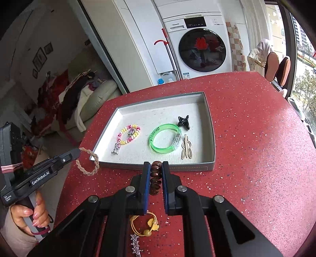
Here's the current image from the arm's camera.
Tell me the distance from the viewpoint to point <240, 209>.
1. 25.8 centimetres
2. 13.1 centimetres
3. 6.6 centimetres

2.

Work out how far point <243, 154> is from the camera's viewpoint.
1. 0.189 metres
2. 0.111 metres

1.

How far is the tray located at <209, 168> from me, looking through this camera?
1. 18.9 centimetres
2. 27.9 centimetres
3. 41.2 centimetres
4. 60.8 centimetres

1.

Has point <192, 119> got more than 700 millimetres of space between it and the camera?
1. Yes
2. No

2.

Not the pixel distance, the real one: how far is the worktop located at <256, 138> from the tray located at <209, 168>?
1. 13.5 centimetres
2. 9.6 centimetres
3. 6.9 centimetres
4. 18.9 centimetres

1.

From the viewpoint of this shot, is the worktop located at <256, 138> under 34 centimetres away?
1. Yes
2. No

1.

